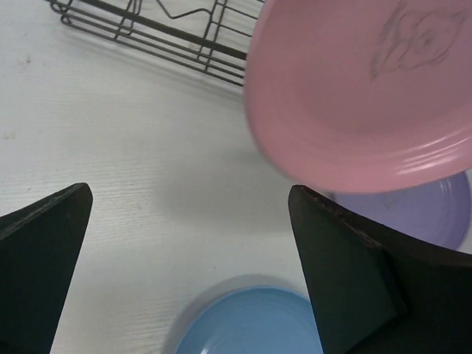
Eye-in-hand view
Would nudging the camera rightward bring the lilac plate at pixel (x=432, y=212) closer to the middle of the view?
Yes.
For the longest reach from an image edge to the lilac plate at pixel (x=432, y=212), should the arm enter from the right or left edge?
Left.
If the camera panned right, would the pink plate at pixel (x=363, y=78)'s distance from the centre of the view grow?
No.
